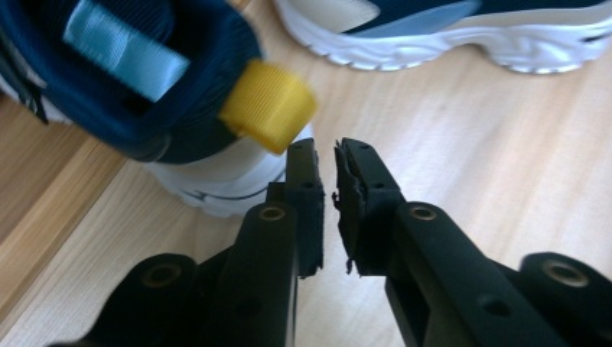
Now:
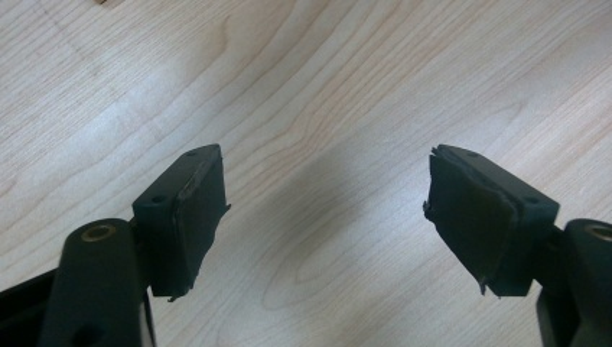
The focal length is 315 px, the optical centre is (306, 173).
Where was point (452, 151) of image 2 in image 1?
on the gripper
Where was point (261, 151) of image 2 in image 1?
out of view
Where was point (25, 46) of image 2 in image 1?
out of view
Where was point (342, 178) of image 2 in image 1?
out of view
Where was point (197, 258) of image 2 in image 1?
on the gripper
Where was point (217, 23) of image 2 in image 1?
out of view
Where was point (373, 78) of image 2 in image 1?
out of view
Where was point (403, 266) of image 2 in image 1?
out of view
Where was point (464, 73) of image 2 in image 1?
[330, 318]
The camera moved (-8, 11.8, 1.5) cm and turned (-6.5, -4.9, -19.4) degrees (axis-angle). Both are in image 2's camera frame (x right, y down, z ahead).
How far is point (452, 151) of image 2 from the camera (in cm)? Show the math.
Same point in image 1: it moves with the camera, so can't triangulate
Depth by eye ≈ 10.2 cm
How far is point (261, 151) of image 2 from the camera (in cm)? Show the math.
Same point in image 1: out of view, so can't triangulate
Depth by eye ≈ 16.3 cm
